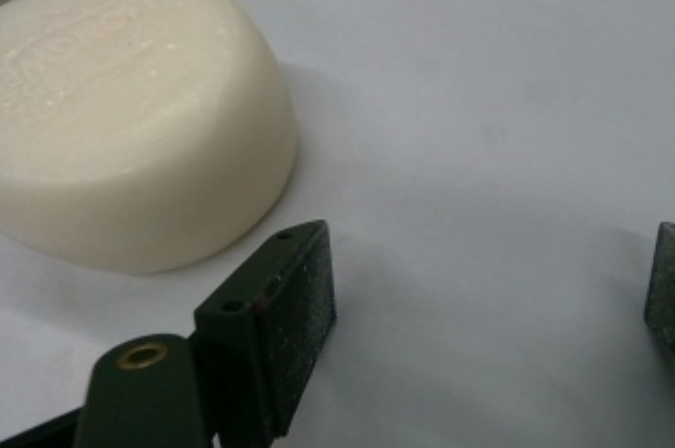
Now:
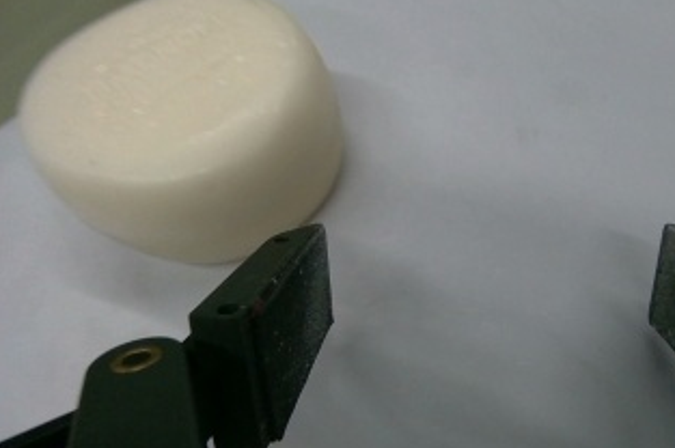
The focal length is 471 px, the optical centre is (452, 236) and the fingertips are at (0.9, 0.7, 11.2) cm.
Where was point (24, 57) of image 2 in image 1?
out of view
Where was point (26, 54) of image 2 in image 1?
out of view
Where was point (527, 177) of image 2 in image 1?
[498, 177]
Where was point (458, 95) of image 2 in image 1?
[422, 91]
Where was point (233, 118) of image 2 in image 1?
[164, 111]
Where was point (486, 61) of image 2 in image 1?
[452, 57]
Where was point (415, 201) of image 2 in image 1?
[377, 203]
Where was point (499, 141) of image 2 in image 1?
[467, 139]
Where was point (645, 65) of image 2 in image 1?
[621, 65]
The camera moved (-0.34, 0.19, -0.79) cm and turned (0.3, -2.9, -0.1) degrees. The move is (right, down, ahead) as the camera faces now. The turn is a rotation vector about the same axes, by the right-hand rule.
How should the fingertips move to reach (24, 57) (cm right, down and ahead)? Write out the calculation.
Match in image 1: out of view, so can't triangulate
Depth by eye ≈ 14.4 cm
Right of the camera = (x - centre x) · depth / focal length = (24 - 452) · 14.4 / 471 = -13.1 cm
Down from the camera = (y - centre y) · depth / focal length = (57 - 236) · 14.4 / 471 = -5.5 cm
Offset = (right, down, depth) - fingertips = (-13.1, -5.5, 14.4) - (0.9, 0.7, 11.2) = (-14.0, -6.2, 3.2) cm
Is that point where the fingertips would close? no
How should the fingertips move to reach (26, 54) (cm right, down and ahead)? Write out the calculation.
Match in image 1: out of view, so can't triangulate
Depth by eye ≈ 14.4 cm
Right of the camera = (x - centre x) · depth / focal length = (26 - 452) · 14.4 / 471 = -13.0 cm
Down from the camera = (y - centre y) · depth / focal length = (54 - 236) · 14.4 / 471 = -5.6 cm
Offset = (right, down, depth) - fingertips = (-13.0, -5.6, 14.4) - (0.9, 0.7, 11.2) = (-13.9, -6.3, 3.2) cm
Is that point where the fingertips would close? no
